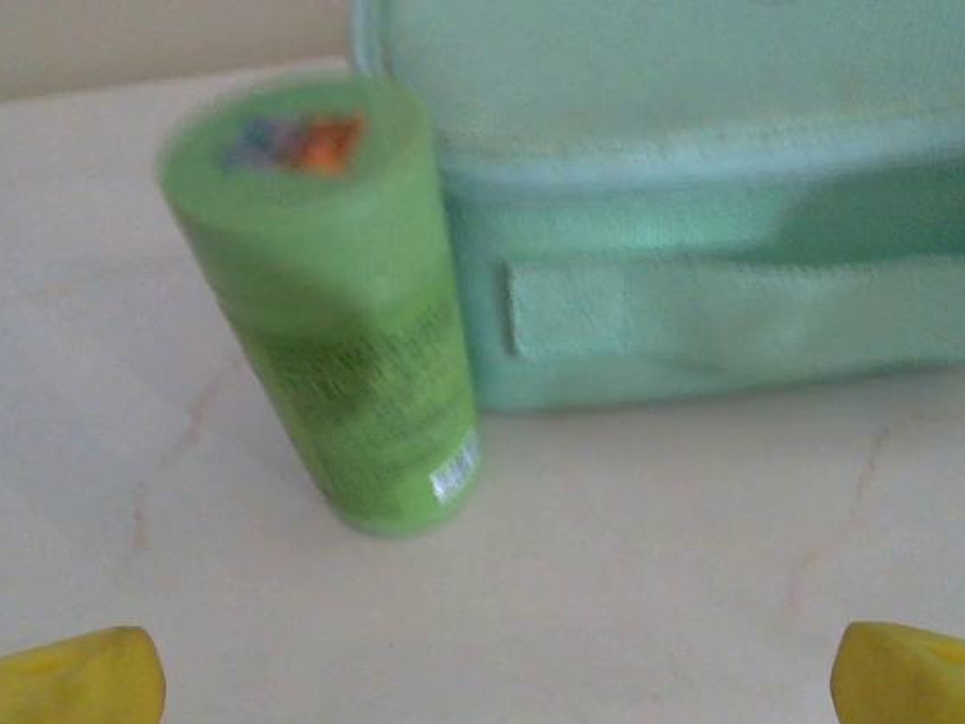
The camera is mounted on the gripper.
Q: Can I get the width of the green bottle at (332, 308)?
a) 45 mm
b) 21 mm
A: a)
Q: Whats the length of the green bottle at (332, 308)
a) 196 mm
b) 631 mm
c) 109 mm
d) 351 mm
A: c)
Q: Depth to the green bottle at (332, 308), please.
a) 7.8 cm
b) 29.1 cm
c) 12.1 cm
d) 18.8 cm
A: c)
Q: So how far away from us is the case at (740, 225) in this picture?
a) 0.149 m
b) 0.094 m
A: a)
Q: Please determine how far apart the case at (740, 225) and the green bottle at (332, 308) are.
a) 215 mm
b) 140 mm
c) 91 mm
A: c)
